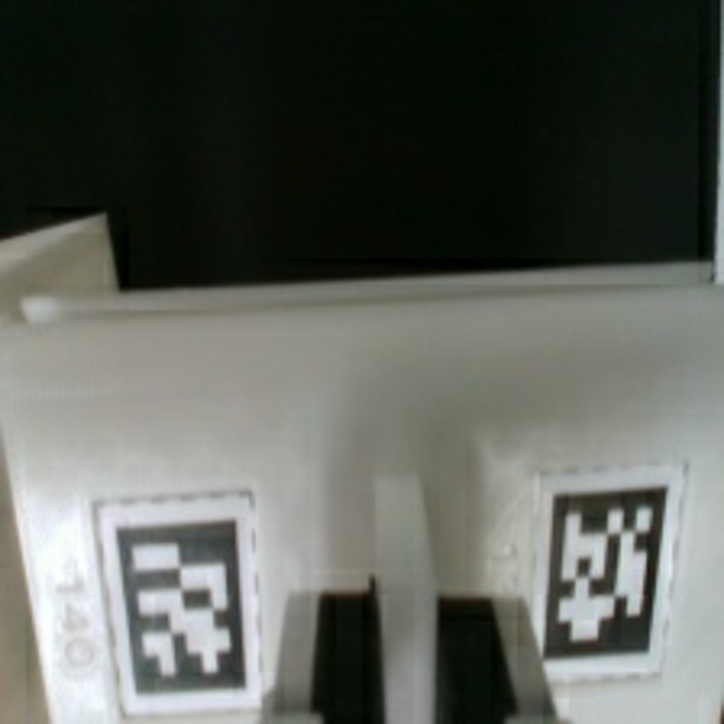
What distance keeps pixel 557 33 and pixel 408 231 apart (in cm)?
4.9

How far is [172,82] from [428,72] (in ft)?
0.221

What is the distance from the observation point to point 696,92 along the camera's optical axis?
14.0 centimetres

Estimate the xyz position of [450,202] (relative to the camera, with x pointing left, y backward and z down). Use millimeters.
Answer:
(-23, -142, -24)

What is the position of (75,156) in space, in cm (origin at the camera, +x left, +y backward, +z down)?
(7.8, -13.7, -3.0)

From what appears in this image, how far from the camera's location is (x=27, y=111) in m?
0.134

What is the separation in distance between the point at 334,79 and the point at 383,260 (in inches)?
1.20

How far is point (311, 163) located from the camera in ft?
0.457

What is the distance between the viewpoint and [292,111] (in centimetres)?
13.7

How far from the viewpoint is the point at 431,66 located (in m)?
0.136

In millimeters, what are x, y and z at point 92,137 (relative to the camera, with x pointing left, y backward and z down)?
(73, -136, -33)

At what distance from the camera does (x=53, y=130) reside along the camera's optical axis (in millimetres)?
135

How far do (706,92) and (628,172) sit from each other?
0.078ft

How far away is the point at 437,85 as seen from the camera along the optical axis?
0.449 feet

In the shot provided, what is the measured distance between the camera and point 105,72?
13.3cm

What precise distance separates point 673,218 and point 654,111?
0.018m

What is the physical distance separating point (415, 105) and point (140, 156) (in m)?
0.074

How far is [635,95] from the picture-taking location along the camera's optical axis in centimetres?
13.9
